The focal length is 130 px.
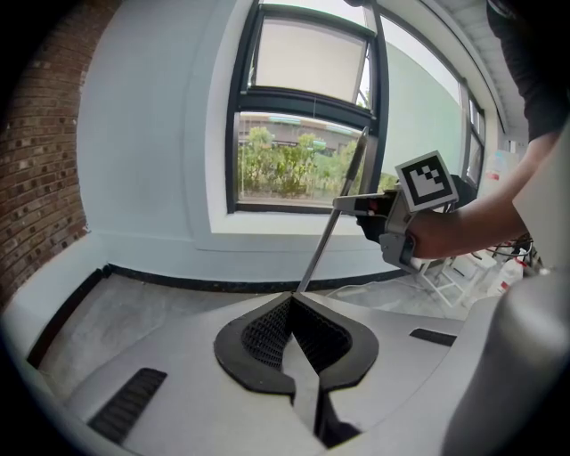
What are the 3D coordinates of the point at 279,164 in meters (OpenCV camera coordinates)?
(-0.058, -0.386, 0.784)

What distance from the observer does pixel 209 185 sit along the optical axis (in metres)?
0.487

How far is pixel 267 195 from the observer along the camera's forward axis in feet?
2.803

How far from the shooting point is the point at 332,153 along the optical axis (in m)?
0.796

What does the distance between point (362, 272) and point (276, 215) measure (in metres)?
0.641

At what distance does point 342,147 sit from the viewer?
78.5 centimetres

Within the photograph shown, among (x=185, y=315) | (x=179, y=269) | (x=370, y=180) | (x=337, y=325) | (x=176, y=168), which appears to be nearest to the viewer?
(x=337, y=325)

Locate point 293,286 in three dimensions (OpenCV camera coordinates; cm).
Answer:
(2.7, 33.6, 72.4)

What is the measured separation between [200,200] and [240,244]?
0.248 m

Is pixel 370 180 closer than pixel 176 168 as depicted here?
No

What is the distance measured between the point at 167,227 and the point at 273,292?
0.643 m

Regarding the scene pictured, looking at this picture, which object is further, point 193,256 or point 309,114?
point 309,114

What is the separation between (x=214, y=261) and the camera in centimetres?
59.6

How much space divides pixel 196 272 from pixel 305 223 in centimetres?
63.7

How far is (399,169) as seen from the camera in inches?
5.35

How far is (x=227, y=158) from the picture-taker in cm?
63.8

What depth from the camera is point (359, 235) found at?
64.8cm
